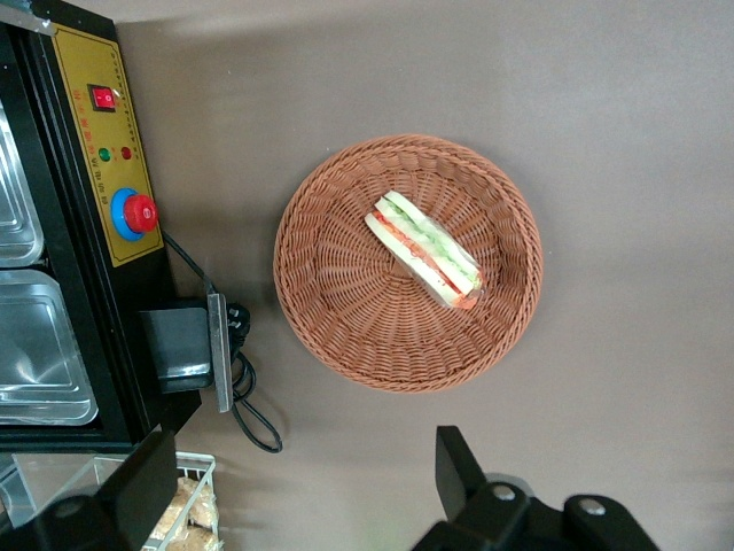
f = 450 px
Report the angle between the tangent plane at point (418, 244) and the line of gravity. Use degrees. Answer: 49
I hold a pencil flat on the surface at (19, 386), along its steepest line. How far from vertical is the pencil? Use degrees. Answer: 85
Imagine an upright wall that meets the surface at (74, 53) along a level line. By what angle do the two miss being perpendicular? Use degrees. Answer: 86
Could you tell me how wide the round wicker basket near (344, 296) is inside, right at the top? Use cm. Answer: 27
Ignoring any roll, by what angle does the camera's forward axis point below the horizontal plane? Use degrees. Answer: 72
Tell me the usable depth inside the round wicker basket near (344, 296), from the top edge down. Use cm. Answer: 5
